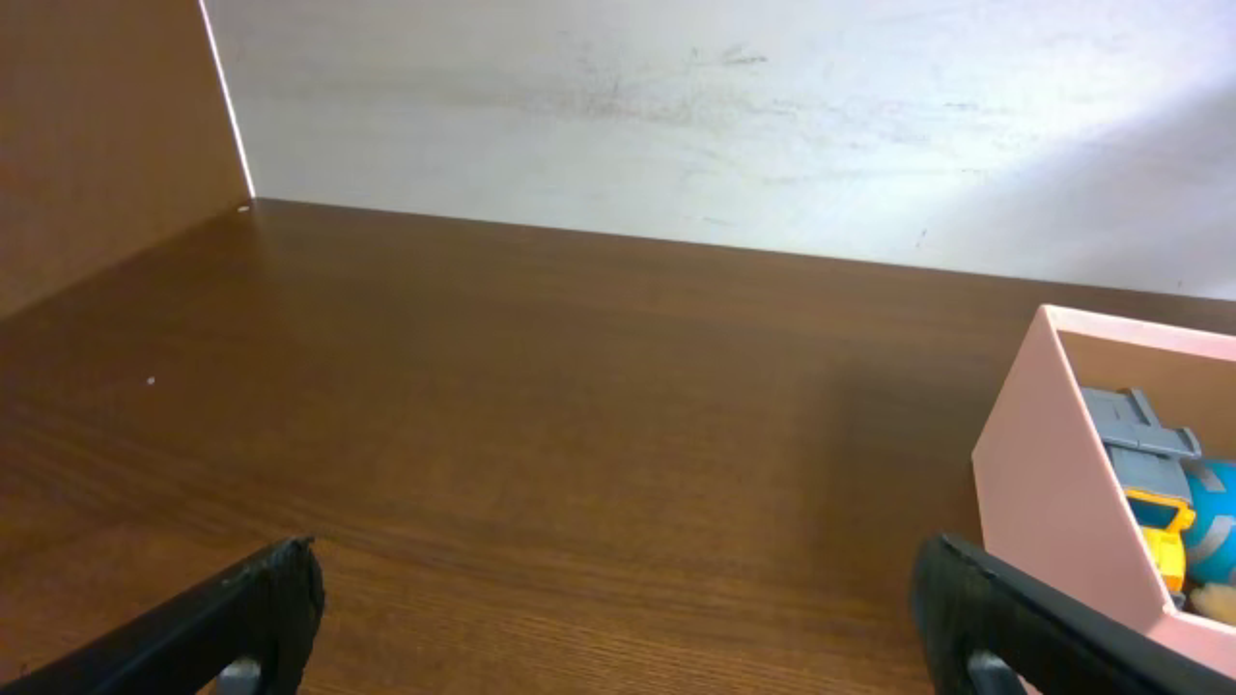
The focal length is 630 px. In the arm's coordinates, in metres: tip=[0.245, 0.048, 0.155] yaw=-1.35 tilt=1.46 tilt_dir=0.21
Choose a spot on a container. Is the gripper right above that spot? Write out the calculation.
Container: pixel (1072, 473)
Where the gripper would land: below the picture
Offset right in the picture: about 0.179 m
Offset up in the picture: about 0.116 m
Picture right, in the arm's axes = (cos(yaw), sin(yaw)) = (cos(-1.35), sin(-1.35)) = (0.219, -0.976)
Picture up, in the arm's axes = (-sin(yaw), cos(yaw)) = (0.976, 0.219)
Move = offset right * picture right + offset up * picture up = 0.179 * (0.219, -0.976) + 0.116 * (0.976, 0.219) = (0.152, -0.149) m
Target = tip + move = (0.245, 0.048) + (0.152, -0.149) = (0.397, -0.101) m
Distance to move = sqrt(0.152^2 + (-0.149)^2) = 0.213 m
Lined up (within 0.02 m)? 0.213 >= 0.02, so no
